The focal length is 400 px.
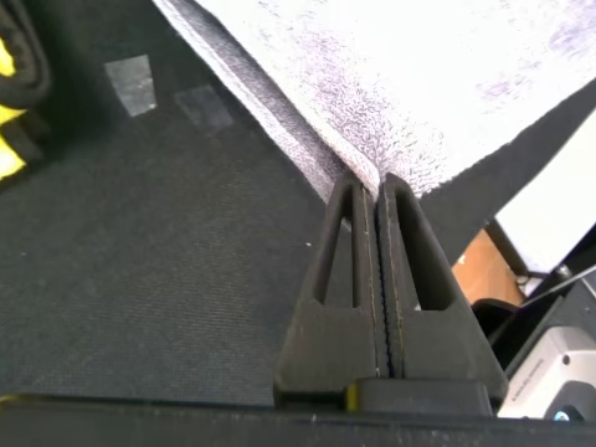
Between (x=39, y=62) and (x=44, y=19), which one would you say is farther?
(x=44, y=19)

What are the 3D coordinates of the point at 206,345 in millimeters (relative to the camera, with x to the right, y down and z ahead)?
(-49, 66, 221)

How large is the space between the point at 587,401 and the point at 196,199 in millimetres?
323

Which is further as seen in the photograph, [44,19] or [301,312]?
[44,19]

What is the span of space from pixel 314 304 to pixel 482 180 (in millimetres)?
255

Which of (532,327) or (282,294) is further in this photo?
(532,327)

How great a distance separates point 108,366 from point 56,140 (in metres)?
0.11

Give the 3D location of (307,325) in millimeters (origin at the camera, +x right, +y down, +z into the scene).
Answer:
(2, 22, 85)

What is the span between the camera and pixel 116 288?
0.20 m

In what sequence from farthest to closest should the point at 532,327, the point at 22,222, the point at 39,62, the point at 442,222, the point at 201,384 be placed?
the point at 532,327, the point at 442,222, the point at 201,384, the point at 22,222, the point at 39,62

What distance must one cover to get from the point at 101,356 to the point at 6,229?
74mm

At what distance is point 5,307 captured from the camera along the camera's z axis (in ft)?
0.62

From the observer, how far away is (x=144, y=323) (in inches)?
8.25

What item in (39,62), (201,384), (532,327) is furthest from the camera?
(532,327)

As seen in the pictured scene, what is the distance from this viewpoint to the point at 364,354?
8.0 cm

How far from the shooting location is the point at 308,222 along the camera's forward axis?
243 mm

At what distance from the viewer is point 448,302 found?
0.296ft

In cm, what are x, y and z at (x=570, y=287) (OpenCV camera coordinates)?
(23.3, 5.5, 32.8)

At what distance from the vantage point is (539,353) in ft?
0.98

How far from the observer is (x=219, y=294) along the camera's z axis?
22.3 centimetres

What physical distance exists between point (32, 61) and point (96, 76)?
0.151 ft

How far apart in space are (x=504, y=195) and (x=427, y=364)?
273mm

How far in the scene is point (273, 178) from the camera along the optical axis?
23.5cm
